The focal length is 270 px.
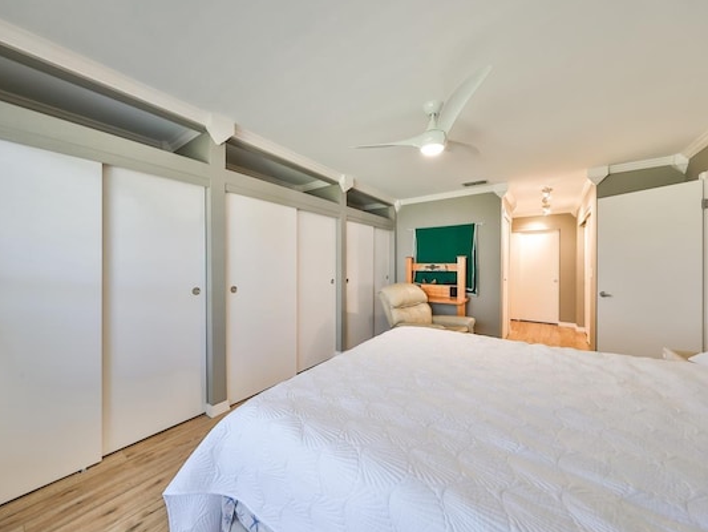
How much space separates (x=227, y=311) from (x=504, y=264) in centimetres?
361

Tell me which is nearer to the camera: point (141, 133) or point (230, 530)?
point (230, 530)

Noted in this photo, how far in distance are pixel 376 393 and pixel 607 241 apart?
3.15 m

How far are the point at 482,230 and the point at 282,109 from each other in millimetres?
3088

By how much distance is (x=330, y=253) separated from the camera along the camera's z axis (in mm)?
3290

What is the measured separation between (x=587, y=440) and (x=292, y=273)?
2.40 m

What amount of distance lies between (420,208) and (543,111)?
237cm

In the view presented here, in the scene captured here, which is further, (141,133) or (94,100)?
(141,133)

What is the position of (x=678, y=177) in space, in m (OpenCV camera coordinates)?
(3.22, -0.88, 2.78)

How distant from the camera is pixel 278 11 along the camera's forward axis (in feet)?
3.98

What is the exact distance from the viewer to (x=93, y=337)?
61.1 inches

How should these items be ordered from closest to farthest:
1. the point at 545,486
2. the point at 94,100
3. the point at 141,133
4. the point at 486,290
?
the point at 545,486
the point at 94,100
the point at 141,133
the point at 486,290

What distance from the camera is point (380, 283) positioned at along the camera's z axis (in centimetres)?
426

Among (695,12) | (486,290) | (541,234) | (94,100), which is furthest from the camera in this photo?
(541,234)

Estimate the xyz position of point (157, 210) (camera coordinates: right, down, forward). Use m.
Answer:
(-1.38, -0.38, 1.85)

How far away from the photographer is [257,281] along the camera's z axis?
2445mm

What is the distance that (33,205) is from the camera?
1373mm

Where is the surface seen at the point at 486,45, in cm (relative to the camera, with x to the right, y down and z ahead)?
(67, -112, 140)

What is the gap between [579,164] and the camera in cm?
294

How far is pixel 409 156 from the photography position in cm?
275

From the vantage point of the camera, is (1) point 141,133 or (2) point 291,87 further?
(1) point 141,133

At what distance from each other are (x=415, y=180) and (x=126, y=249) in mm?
3042

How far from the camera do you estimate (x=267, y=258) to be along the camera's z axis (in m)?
2.53
